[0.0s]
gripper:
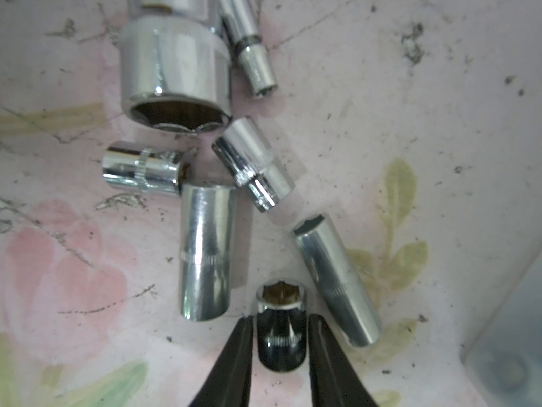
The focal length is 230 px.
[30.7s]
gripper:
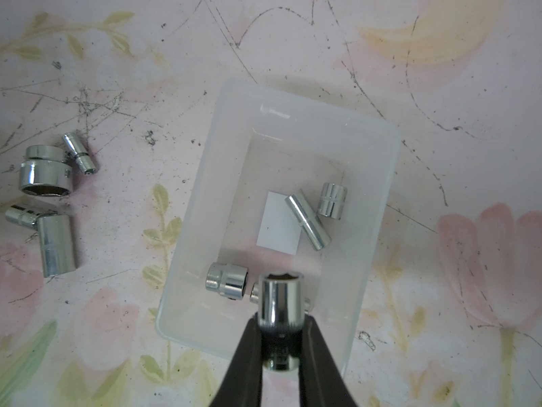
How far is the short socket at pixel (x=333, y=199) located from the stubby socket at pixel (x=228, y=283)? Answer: Around 10.3 cm.
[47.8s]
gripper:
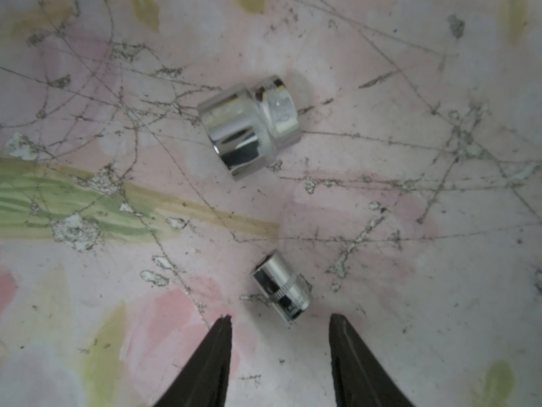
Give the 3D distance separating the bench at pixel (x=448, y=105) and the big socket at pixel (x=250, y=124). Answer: Around 8.9 cm.
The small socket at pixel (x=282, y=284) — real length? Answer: Around 2.7 cm.
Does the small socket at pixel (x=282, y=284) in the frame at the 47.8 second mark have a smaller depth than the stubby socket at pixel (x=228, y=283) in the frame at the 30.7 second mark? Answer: Yes.
